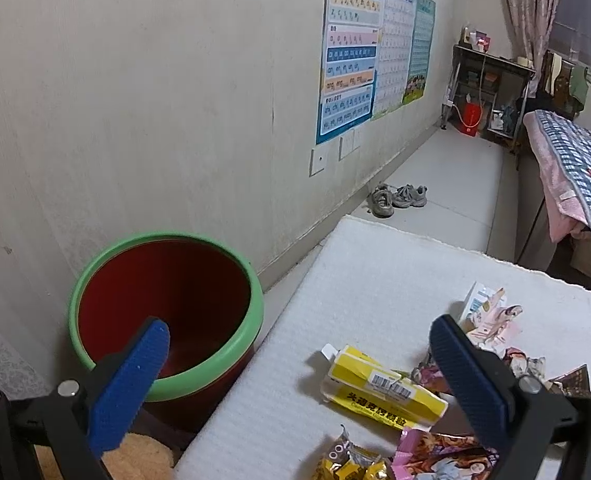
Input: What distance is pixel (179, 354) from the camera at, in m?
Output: 0.507m
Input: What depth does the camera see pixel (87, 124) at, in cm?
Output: 36.1cm
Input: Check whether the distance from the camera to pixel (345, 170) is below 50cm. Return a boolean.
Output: False
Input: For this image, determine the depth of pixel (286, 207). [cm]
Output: 91.1cm
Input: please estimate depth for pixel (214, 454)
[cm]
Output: 23.8cm
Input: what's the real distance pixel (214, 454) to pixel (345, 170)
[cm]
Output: 103.9cm
